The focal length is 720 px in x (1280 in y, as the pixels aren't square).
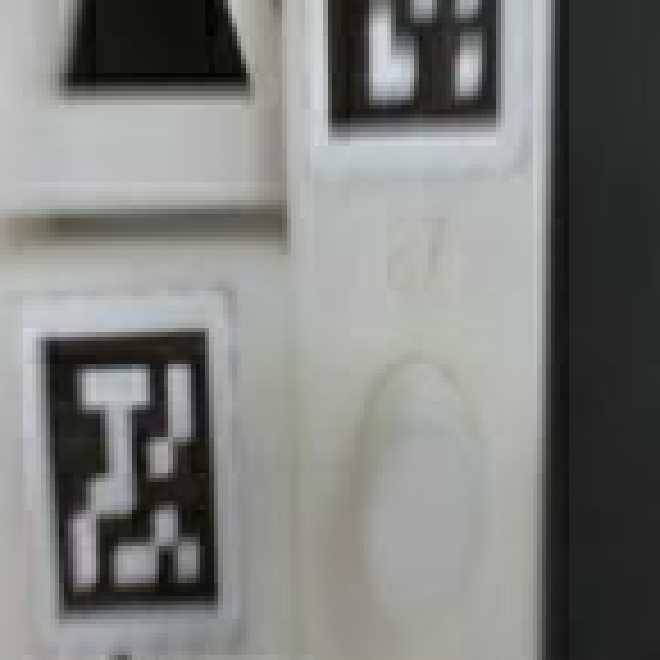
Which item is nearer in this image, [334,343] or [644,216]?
[334,343]

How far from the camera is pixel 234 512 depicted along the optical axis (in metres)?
0.089

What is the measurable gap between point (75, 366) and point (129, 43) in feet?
0.351

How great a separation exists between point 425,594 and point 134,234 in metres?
0.045

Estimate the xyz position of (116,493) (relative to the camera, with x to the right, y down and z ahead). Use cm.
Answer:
(-2.6, 1.1, 9.0)

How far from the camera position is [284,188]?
92 mm

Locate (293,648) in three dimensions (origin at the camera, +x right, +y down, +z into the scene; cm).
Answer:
(-0.5, 2.2, 9.0)

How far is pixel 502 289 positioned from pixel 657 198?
0.377 feet

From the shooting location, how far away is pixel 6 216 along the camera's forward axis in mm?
94

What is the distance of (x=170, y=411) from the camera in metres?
0.088

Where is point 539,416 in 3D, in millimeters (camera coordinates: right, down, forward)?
(25, 6, 85)

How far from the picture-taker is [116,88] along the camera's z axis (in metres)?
0.186

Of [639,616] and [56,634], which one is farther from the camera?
[639,616]

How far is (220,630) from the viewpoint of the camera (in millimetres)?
91

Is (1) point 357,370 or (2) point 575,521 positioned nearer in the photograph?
(1) point 357,370

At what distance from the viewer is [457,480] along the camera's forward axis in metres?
0.075

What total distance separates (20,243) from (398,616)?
2.11 inches

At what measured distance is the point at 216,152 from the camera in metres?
0.093

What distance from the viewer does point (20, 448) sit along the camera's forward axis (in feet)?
0.295
